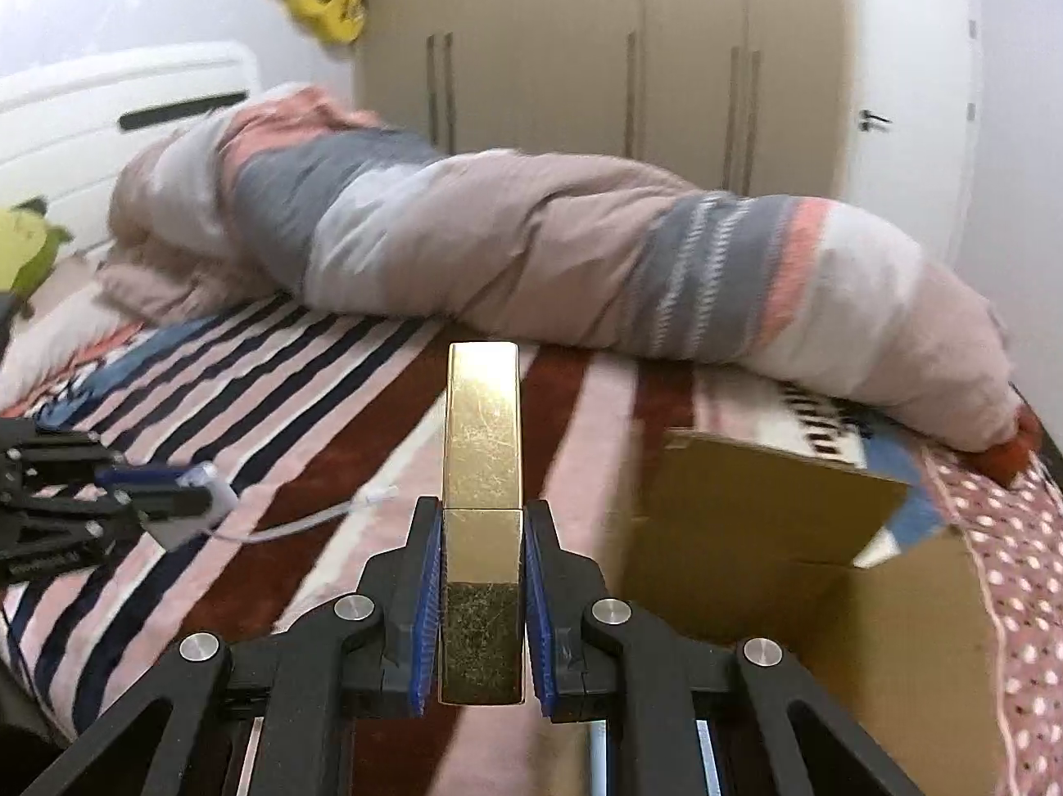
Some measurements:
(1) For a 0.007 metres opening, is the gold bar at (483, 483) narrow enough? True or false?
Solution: false
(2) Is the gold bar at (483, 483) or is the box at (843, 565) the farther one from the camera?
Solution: box
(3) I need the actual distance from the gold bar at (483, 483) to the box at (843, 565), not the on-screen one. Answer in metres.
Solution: 0.228
